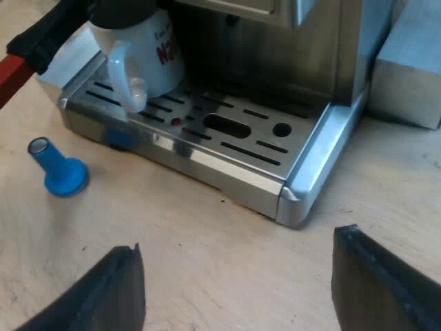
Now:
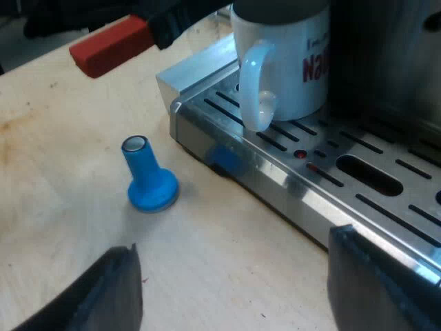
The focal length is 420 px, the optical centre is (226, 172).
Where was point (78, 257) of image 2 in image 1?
[21, 249]
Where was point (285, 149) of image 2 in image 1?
[163, 120]
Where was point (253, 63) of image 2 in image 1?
[117, 61]
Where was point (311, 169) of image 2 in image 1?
[187, 132]
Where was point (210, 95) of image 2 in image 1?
[90, 87]
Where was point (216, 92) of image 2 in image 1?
[94, 83]
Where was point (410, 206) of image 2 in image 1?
[257, 141]
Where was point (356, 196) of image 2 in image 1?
[221, 143]
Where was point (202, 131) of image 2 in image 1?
[93, 120]
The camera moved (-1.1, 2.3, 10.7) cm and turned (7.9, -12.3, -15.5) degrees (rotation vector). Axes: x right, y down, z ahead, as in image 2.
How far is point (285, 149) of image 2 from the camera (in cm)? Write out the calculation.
In image 1: (163, 120)
Lens distortion: small
Corrected for the turn = (163, 120) rotated by (-7.9, 12.3, 15.5) degrees = (261, 175)
Parallax in y = 175 - 149 = 26 px
Pixels from centre = 175 - 172 = 3 px
Depth = (focal length * move down - pixels from centre * move ahead) / parallax = (420 * 2.3 - 3 * 10.7) / 26 = (966 - 32.1) / 26 = 933.9 / 26 = 35.9 cm
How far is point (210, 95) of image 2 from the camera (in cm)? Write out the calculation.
In image 1: (90, 87)
Lens distortion: small
Corrected for the turn = (90, 87) rotated by (-7.9, 12.3, 15.5) degrees = (204, 128)
Parallax in y = 128 - 95 = 33 px
Pixels from centre = 128 - 172 = -44 px
Depth = (focal length * move down - pixels from centre * move ahead) / parallax = (420 * 2.3 - (-44) * 10.7) / 33 = (966 - (-470.8)) / 33 = 1436.8 / 33 = 43.5 cm
